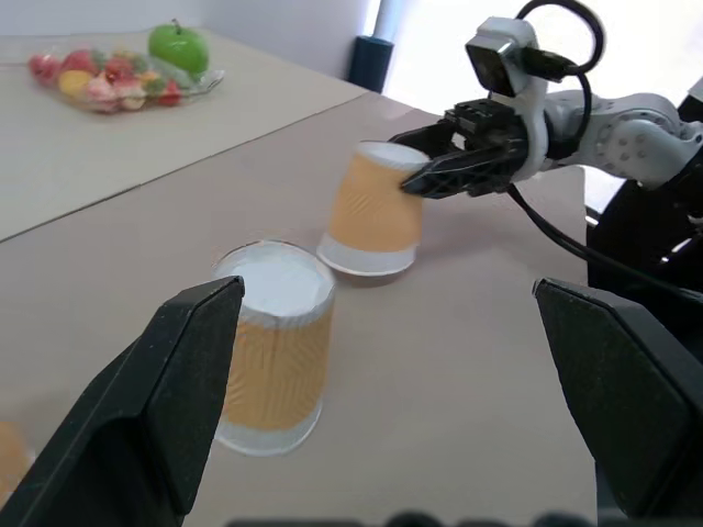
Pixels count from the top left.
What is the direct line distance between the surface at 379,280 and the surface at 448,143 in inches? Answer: About 5.8 inches.
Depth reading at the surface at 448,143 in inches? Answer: I'd say 15.3 inches.
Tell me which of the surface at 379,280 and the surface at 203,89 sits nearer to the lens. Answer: It's the surface at 379,280.
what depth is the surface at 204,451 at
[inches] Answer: 3.0 inches.
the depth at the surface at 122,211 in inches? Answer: Its depth is about 13.4 inches.
